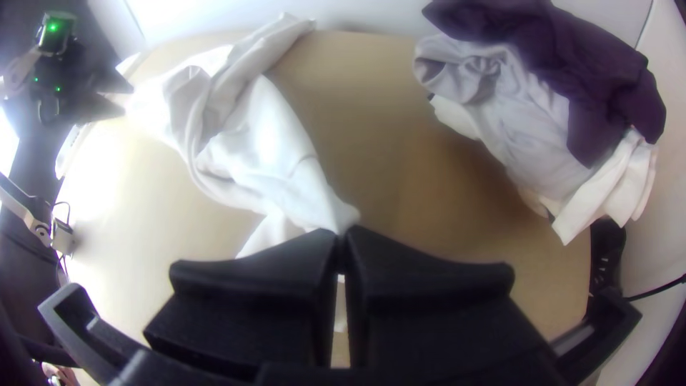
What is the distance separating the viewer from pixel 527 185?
0.613 ft

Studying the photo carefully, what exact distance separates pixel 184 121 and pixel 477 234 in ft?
1.36

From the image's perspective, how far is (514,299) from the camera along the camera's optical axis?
192 millimetres

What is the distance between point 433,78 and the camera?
9.99 inches

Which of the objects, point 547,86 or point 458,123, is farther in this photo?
point 458,123

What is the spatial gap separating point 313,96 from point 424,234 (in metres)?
0.26

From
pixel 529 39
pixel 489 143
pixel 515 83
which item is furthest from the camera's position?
pixel 489 143

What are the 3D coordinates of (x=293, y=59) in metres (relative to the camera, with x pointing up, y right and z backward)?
(0.196, -0.095, -0.427)

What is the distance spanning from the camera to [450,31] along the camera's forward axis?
19.4 centimetres

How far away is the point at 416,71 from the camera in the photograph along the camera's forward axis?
0.847 feet

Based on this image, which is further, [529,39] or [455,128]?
[455,128]

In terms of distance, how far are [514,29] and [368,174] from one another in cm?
22.7

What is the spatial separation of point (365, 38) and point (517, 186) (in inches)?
15.07

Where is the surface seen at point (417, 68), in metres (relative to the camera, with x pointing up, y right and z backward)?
(0.109, 0.084, -0.257)

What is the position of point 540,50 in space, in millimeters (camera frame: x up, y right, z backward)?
(96, 166, -140)

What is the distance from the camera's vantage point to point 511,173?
0.21 metres

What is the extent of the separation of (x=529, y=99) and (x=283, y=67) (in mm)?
390

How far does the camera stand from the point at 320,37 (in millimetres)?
462

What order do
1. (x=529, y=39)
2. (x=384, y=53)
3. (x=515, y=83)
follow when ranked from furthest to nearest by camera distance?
(x=384, y=53) → (x=515, y=83) → (x=529, y=39)

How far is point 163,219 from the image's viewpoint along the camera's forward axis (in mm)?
282

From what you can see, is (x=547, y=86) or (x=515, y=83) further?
(x=515, y=83)

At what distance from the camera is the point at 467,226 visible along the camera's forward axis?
24.5 cm

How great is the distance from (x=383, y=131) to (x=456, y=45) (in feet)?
0.48
